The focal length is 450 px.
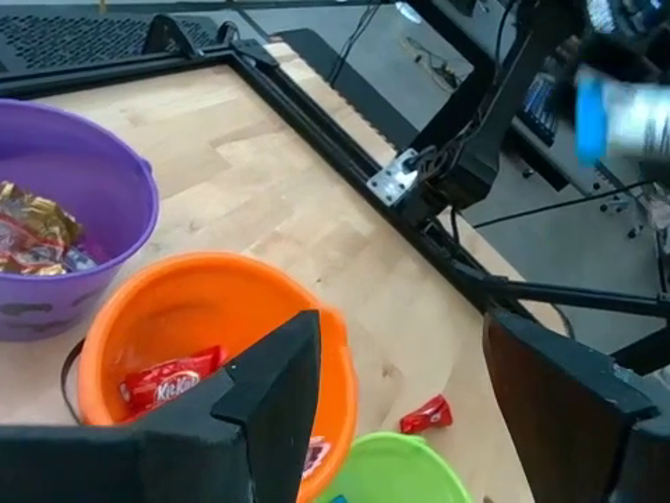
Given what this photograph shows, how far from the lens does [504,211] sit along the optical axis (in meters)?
2.887

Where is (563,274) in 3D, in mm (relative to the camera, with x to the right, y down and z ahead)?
(1436, 145, 2759)

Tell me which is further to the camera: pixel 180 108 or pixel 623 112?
pixel 180 108

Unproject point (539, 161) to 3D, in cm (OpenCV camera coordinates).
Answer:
(53.5, -23.5, 115.3)

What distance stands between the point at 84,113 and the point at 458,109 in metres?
0.944

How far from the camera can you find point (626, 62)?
27.5 centimetres

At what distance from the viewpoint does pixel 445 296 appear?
0.658 meters

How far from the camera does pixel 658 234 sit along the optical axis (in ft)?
12.903

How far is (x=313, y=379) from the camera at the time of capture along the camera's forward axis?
0.095m

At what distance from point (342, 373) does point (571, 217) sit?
11.779 feet

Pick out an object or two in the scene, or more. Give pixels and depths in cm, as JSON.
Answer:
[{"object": "orange bucket", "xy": [203, 351], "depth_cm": 37.5}]

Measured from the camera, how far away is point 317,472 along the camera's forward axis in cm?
26.9

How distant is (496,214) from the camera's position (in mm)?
2781

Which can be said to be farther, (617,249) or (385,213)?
(617,249)

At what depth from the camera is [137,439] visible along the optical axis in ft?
0.119

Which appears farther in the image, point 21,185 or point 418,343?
point 418,343

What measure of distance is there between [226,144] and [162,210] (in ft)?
0.501

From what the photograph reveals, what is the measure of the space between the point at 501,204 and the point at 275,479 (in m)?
3.069
